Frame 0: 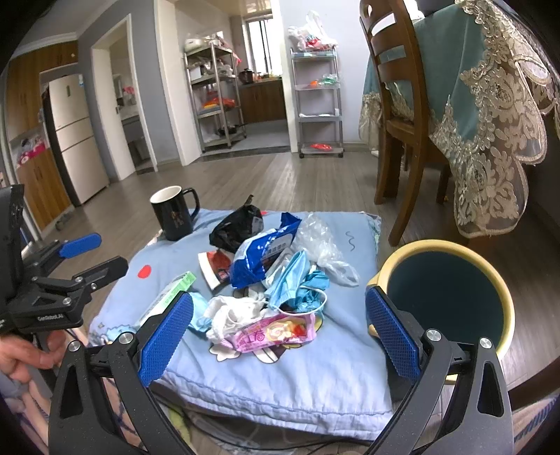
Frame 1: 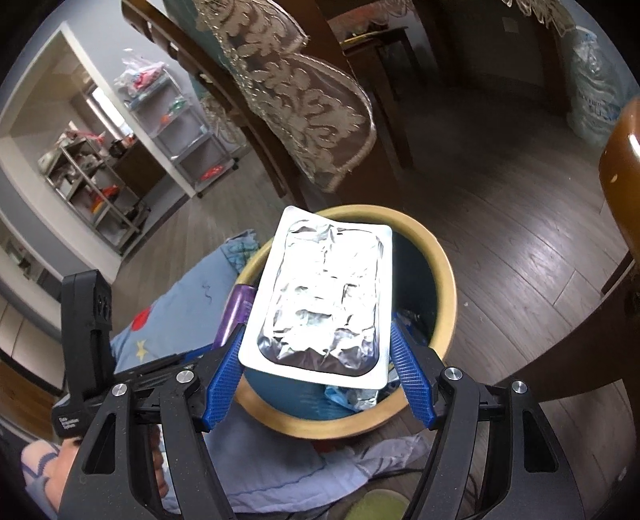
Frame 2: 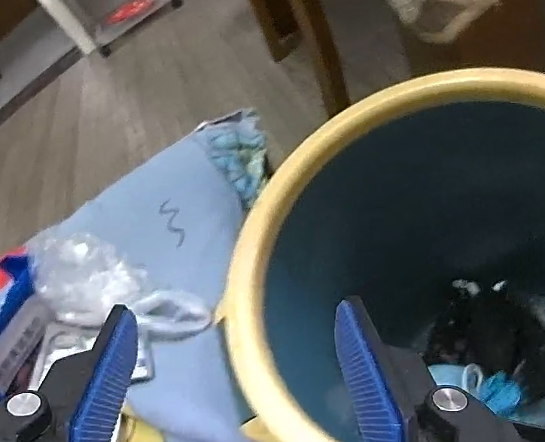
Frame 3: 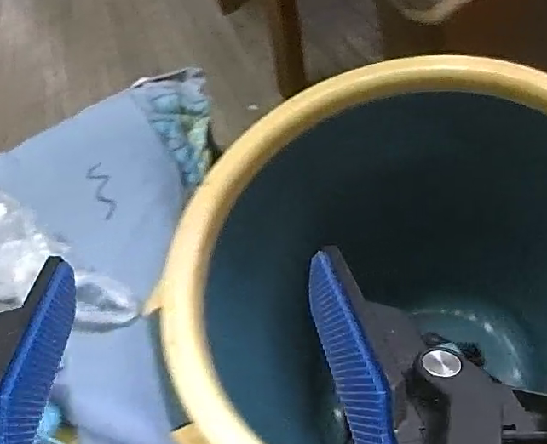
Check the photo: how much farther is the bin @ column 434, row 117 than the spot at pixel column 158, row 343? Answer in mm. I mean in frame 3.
Approximately 62 mm.

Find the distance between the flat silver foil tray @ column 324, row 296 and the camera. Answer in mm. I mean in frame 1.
Approximately 116 mm.

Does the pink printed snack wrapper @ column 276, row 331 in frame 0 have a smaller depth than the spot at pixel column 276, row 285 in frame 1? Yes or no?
No.

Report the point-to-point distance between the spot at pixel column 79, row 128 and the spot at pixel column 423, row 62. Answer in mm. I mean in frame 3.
Approximately 278 mm.

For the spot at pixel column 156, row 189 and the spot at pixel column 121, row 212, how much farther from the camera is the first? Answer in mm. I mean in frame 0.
Approximately 230 mm.

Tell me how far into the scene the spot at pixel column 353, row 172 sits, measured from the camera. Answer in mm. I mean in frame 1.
Approximately 309 mm.

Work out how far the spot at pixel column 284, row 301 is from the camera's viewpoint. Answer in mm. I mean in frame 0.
Approximately 250 mm.

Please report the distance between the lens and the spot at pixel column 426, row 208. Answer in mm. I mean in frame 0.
Approximately 882 mm.

